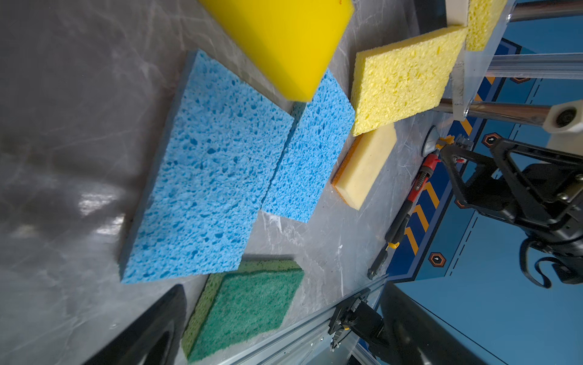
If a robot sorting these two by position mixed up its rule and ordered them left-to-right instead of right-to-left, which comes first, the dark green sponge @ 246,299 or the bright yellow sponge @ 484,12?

the dark green sponge

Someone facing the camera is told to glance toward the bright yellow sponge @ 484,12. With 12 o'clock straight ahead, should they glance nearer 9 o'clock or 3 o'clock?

9 o'clock

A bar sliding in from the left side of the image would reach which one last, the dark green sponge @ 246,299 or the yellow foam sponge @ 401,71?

the yellow foam sponge

